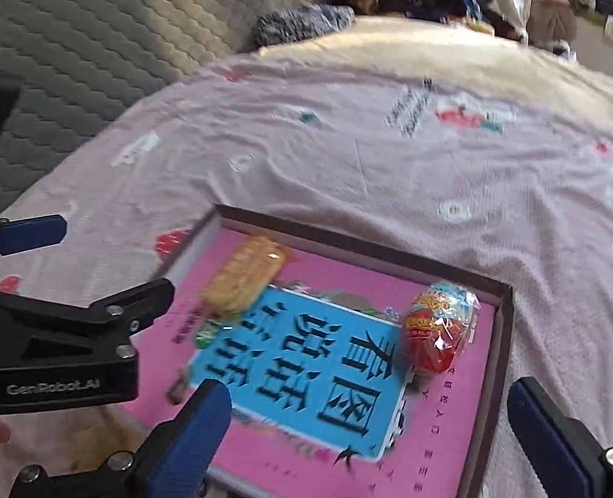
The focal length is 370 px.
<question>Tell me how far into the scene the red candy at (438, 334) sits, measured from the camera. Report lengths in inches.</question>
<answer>9.1 in</answer>
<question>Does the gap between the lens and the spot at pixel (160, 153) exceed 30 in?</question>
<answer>No</answer>
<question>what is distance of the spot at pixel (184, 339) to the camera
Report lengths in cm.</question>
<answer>30.6 cm</answer>
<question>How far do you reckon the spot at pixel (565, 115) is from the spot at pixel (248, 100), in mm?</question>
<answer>621 mm</answer>
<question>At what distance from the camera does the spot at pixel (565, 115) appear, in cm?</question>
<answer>57.6 cm</answer>
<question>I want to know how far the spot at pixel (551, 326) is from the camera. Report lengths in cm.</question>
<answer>26.9 cm</answer>
